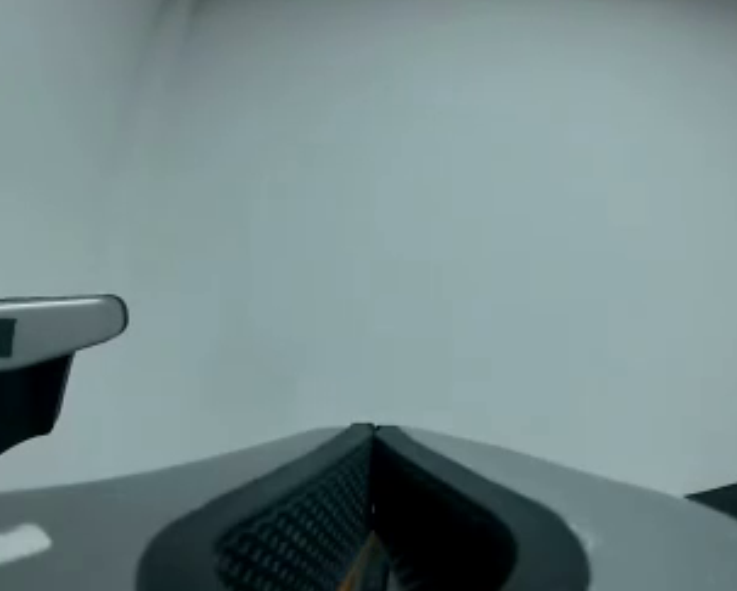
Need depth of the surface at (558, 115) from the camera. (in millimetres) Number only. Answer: 977
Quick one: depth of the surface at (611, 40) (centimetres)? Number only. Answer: 96.7
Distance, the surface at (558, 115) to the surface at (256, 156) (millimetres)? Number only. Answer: 984
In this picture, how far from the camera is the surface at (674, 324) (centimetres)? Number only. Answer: 83.8
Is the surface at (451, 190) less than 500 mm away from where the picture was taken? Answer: No.
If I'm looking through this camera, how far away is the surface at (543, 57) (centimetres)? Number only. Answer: 100.7
